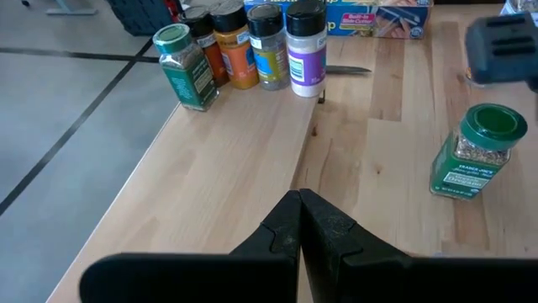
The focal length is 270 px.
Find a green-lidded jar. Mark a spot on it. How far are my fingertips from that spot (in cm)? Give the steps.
Where the fingertips would meet: pixel (296, 201), depth ≈ 11.0 cm
Green-lidded jar: pixel (473, 156), depth ≈ 24.0 cm
Ahead = object depth − fingertip depth = 24.0 − 11.0 = 13.0 cm
Right of the fingertips ≈ 17.1 cm
Down from the fingertips ≈ -1.7 cm
Total distance = √(ahead² + right² + down²) = √(13.0² + 17.1² + (-1.7)²) = 21.5 cm
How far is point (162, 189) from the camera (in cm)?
31.5
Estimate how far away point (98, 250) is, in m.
0.282
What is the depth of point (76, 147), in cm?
160.6
